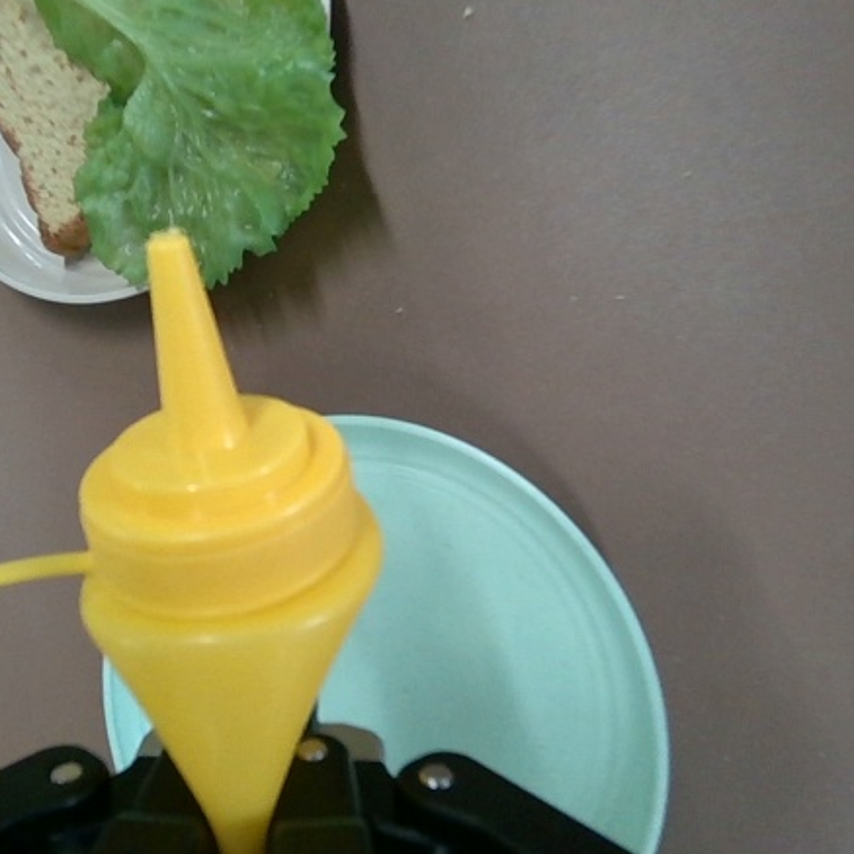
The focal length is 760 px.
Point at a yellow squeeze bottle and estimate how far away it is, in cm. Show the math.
Position in the image: (231, 528)
Opposite edges: (82, 523), (362, 602)
Apparent size = sqrt((362 - 82)^2 + (602 - 523)^2) = 291 px
Physical size: about 3.8 cm
Depth = focal length * physical size / apparent size = 760 * 3.8 / 291 = 9.9 cm
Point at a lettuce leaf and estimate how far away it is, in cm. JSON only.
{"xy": [213, 137], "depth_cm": 25.8}
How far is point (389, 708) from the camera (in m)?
0.267
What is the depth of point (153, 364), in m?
0.315
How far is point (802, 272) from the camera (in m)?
0.227
